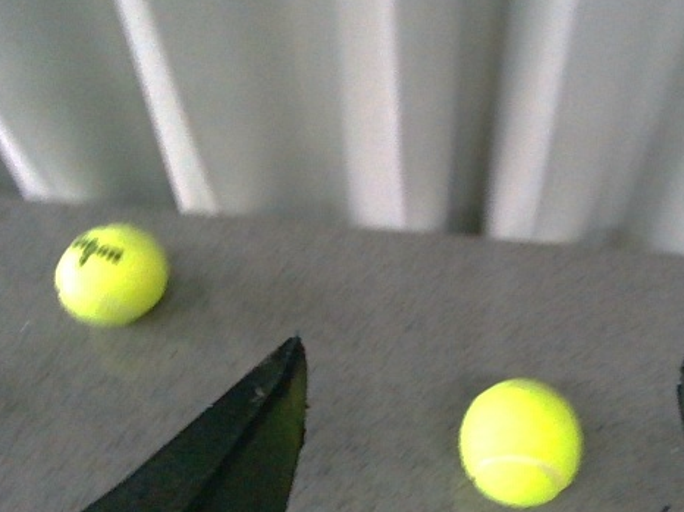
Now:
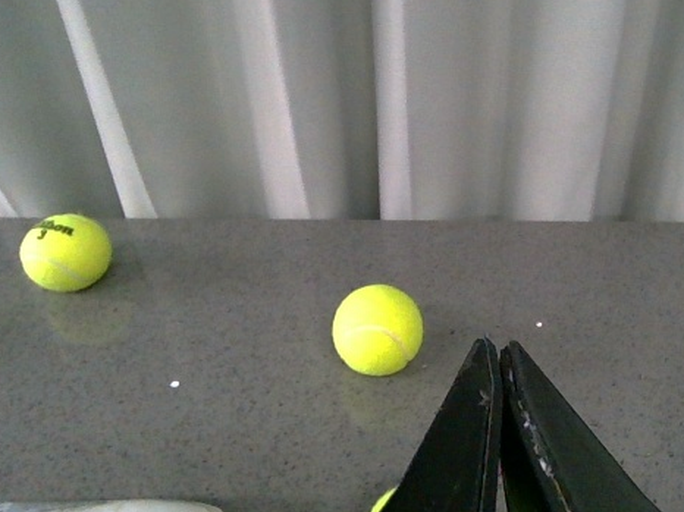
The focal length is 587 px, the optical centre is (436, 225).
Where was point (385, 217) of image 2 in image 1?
[495, 234]
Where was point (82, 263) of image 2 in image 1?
[132, 294]
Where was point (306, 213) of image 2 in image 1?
[399, 221]
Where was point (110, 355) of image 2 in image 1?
[170, 428]
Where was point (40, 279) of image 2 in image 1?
[81, 312]
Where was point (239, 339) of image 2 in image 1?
[330, 417]
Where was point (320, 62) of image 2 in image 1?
[444, 45]
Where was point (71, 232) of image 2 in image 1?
[118, 258]
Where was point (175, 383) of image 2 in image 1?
hidden
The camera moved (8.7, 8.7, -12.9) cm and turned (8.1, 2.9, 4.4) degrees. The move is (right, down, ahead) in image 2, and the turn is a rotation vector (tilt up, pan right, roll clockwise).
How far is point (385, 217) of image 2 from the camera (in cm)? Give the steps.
Match in image 1: (495, 234)
Lens distortion: small
Without the rotation = (495, 234) rotated by (-8.1, -2.9, -4.4) degrees = (469, 314)
Disparity in y = 314 − 217 = 97 px
Pixels from centre = 314 − 225 = 89 px
Depth = (focal length × move down − pixels from centre × move ahead) / disparity = (587 × 8.7 − 89 × (-12.9)) / 97 = (5106.9 − (-1148.1)) / 97 = 6255 / 97 = 64.5 cm
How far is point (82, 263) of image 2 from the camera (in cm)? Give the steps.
Match in image 1: (132, 294)
Lens distortion: small
Without the rotation = (132, 294) rotated by (-8.1, -2.9, -4.4) degrees = (93, 409)
Disparity in y = 409 − 263 = 146 px
Pixels from centre = 409 − 225 = 184 px
Depth = (focal length × move down − pixels from centre × move ahead) / disparity = (587 × 8.7 − 184 × (-12.9)) / 146 = (5106.9 − (-2373.6)) / 146 = 7480.5 / 146 = 51.2 cm
